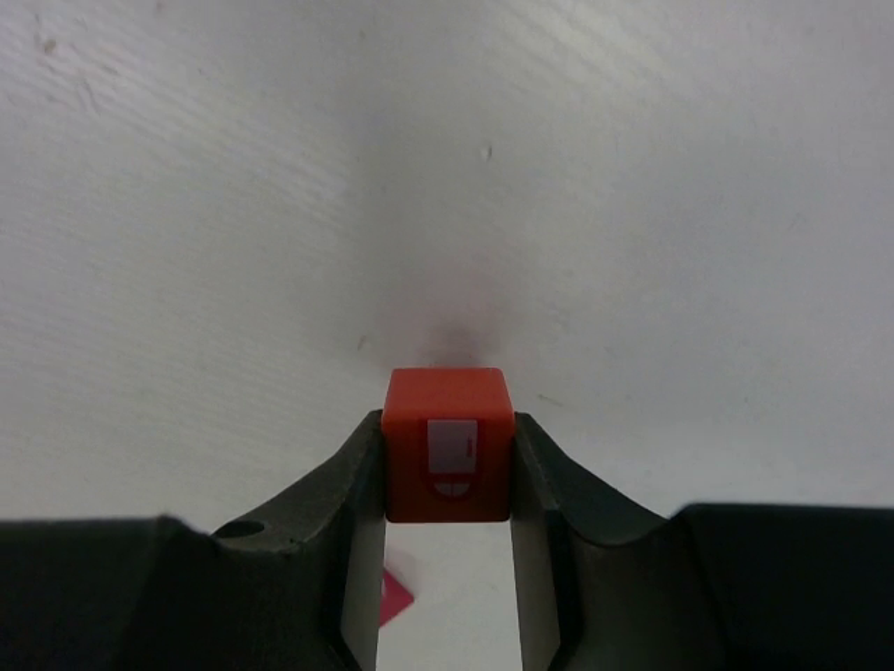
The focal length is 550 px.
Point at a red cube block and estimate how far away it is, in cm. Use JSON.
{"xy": [446, 443], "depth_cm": 12.2}
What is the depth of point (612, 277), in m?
0.154
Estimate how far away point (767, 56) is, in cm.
12.5
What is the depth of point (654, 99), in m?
0.129
